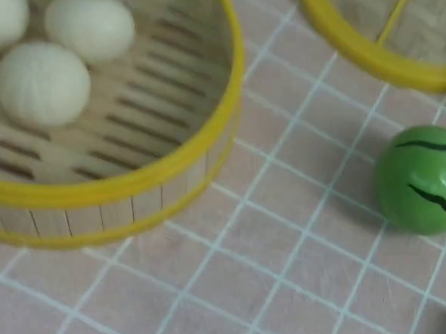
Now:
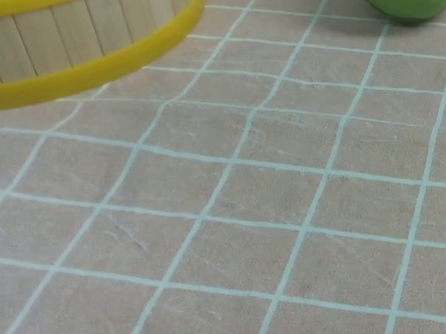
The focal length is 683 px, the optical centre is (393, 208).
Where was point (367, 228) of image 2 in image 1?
out of view
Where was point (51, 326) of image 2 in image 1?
out of view
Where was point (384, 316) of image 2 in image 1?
out of view
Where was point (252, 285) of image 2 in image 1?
out of view
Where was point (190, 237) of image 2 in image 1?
out of view
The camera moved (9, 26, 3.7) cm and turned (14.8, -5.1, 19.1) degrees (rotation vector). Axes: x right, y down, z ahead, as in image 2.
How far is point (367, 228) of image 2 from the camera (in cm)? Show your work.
In image 1: out of view, so can't triangulate
Depth ≈ 31.4 cm
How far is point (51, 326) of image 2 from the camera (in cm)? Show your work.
In image 1: out of view, so can't triangulate
Depth ≈ 28.0 cm
